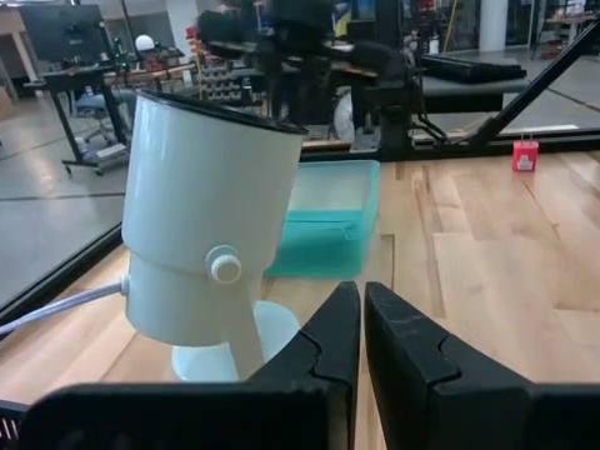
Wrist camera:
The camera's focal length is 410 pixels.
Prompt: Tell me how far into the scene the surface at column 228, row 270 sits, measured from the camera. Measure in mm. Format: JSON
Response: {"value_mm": 232}

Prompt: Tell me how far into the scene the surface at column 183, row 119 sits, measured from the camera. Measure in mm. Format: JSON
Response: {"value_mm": 212}

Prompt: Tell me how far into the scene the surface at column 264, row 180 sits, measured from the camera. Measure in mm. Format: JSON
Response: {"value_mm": 232}

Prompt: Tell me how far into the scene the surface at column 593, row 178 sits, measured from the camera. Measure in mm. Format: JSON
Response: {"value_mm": 566}

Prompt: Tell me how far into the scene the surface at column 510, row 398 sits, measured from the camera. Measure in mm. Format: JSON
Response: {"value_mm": 37}

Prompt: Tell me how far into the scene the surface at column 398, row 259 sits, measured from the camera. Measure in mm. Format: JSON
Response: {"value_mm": 447}

